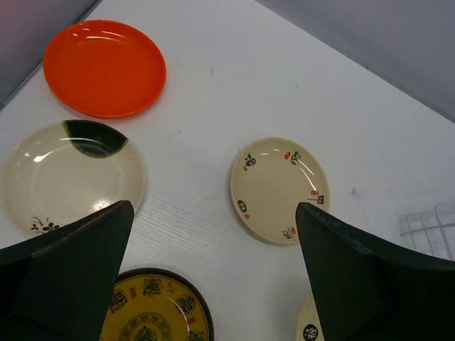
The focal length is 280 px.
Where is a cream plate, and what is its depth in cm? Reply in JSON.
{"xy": [275, 175], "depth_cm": 40.0}
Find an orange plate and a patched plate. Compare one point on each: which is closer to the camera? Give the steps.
Orange plate: at (104, 69), depth ≈ 37.4 cm
Patched plate: at (155, 305), depth ≈ 30.7 cm
Compare the depths: 30.7 < 37.4
Closer: patched plate
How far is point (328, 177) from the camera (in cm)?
42.8
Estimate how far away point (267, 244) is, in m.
0.37
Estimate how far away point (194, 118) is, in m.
0.40
